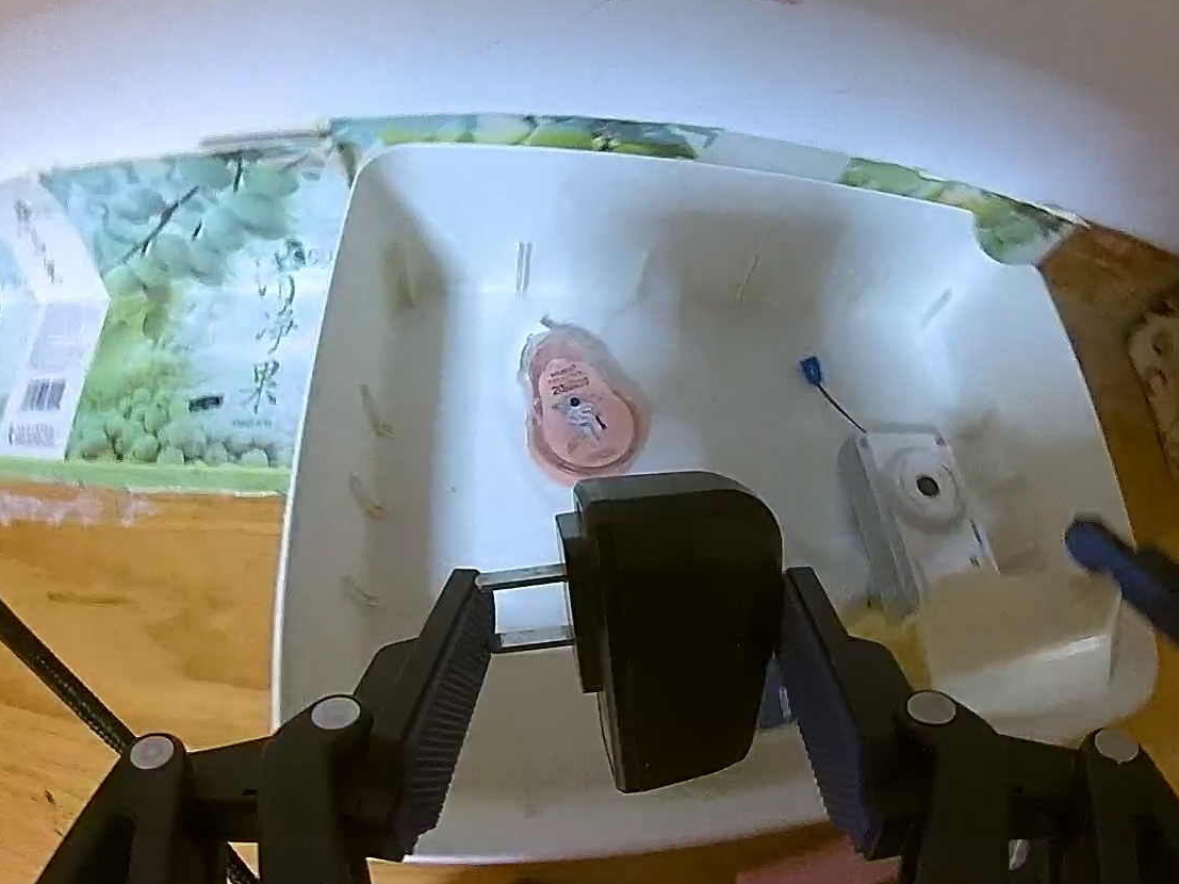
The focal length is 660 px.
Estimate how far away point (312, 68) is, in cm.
19.1
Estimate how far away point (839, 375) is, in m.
0.323
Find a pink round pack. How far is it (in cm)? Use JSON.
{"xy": [584, 420], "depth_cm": 26.7}
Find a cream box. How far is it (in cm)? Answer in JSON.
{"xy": [1020, 643], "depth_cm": 13.9}
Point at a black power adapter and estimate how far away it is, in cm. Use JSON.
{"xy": [680, 622], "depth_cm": 10.1}
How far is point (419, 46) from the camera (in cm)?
19.3
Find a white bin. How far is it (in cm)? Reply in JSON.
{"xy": [307, 516], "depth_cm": 17.0}
